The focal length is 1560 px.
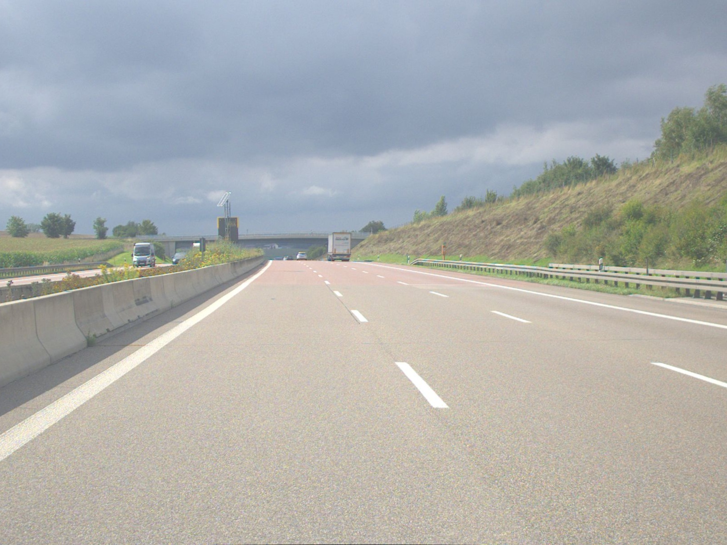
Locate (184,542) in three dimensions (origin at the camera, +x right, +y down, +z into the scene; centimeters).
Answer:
(-93, 140, 811)

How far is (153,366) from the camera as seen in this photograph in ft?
64.1

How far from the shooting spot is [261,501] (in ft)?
31.1

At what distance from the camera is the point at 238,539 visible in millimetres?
8200

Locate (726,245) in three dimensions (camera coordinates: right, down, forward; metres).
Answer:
(14.77, -1.12, 63.68)

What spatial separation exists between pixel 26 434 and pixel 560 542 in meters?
5.61

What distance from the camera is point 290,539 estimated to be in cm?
825

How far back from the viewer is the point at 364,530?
8.54 metres

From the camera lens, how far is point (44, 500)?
9.38m

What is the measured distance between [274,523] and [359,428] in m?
4.71

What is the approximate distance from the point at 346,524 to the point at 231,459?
111 inches

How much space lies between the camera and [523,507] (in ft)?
30.7

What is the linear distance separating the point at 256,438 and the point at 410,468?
6.54ft

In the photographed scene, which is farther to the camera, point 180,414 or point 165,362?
point 165,362

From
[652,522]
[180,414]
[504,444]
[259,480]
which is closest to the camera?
[652,522]

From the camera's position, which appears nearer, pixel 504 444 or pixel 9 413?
pixel 504 444

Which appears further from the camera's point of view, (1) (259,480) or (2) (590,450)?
(2) (590,450)

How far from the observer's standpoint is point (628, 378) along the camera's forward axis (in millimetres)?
19049

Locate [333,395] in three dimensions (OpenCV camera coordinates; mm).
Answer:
(-313, 1288, 16334)

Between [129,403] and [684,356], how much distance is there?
1052 cm

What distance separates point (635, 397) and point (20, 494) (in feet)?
28.5

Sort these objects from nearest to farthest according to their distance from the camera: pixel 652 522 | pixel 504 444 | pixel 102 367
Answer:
pixel 652 522, pixel 504 444, pixel 102 367

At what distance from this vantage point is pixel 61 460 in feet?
36.4
